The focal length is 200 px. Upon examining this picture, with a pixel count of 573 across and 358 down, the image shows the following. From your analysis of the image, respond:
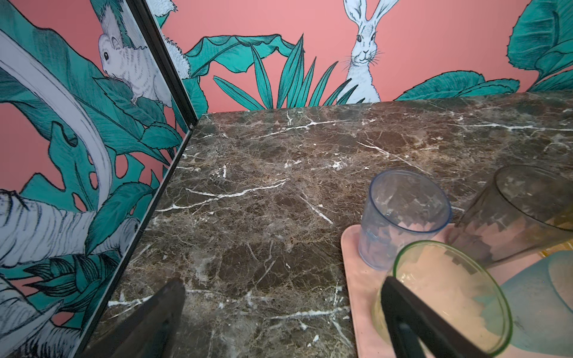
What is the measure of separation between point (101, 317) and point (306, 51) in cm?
65.8

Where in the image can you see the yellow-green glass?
(449,294)

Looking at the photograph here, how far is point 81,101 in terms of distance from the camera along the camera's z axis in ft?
1.134

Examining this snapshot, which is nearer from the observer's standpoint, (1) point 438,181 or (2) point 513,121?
(1) point 438,181

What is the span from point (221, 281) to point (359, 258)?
225mm

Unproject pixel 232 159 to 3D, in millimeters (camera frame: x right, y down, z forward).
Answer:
(-120, -32, 510)

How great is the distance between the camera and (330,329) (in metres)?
0.274

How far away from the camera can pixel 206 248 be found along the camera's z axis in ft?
1.202

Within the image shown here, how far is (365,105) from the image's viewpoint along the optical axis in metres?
0.606

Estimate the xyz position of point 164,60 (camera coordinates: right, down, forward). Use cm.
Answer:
(-30.8, -28.0, 53.8)

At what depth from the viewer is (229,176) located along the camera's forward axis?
0.474 meters

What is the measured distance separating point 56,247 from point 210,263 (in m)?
0.226

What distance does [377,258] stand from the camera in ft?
0.927

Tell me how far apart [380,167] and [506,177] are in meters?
0.210

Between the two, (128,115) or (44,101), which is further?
(128,115)

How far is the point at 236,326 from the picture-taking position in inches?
11.30

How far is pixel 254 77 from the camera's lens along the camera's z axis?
0.588m

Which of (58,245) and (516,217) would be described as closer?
(516,217)
